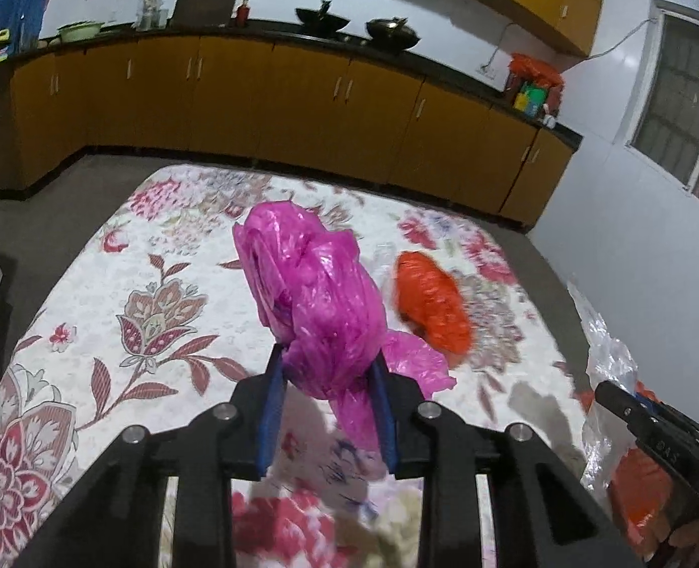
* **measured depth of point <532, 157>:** 5.1 ft.
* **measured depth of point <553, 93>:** 5.0 ft.
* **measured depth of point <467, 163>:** 5.3 ft.
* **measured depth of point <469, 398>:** 0.8 ft.
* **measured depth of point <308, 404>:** 0.7 ft.
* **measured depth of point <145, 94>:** 3.7 ft.
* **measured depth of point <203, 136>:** 4.5 ft.
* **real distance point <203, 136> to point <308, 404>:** 5.3 ft.
